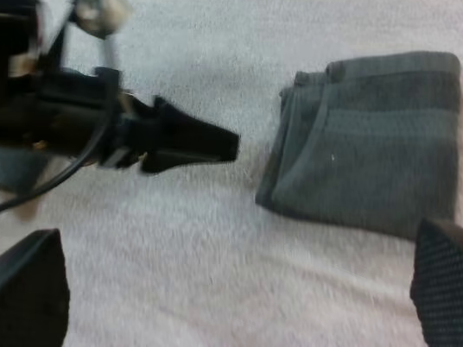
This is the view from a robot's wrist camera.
The distance from the camera to the folded towel near <374, 148> is 46.8 cm.
Side to side, the width of the folded towel near <374, 148> is about 15.9 cm.
